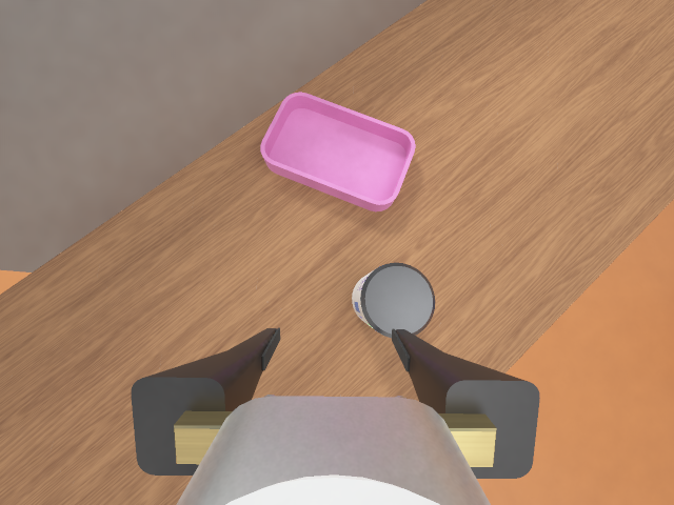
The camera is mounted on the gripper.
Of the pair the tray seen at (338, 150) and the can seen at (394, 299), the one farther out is the tray.
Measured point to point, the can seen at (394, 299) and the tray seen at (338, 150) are 10.1 inches apart.
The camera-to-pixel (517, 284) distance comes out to 13.9 inches.
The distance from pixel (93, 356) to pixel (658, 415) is 85.0 inches.
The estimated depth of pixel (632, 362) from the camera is 48.1 inches.
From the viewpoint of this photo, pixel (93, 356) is 12.7 inches away.
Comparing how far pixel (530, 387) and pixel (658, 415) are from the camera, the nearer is pixel (530, 387).
